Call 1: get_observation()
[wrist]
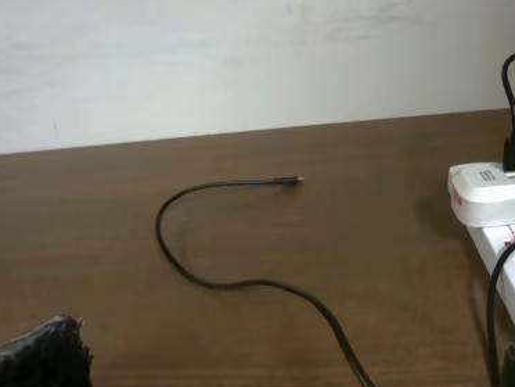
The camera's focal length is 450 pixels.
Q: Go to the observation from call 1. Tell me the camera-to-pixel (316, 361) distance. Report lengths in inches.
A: 11.5
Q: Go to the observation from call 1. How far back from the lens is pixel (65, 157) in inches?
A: 25.3
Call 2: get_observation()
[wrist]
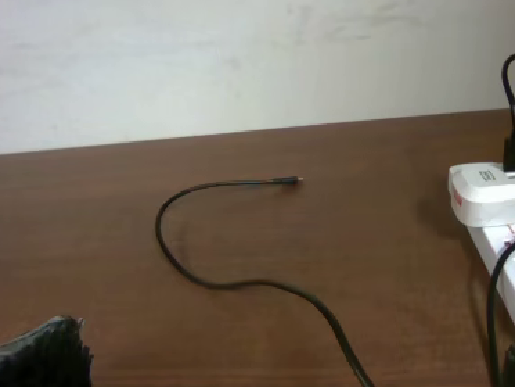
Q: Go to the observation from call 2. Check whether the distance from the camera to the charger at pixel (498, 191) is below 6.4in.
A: nope
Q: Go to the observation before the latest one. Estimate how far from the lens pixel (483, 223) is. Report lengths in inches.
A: 13.2
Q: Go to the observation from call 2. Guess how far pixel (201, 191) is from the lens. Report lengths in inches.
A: 19.9
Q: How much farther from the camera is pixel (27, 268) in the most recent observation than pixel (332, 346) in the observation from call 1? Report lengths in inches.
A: 5.2
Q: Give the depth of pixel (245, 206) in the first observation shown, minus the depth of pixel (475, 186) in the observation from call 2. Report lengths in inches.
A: 5.1
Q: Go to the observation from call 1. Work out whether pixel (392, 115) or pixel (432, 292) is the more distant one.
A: pixel (392, 115)
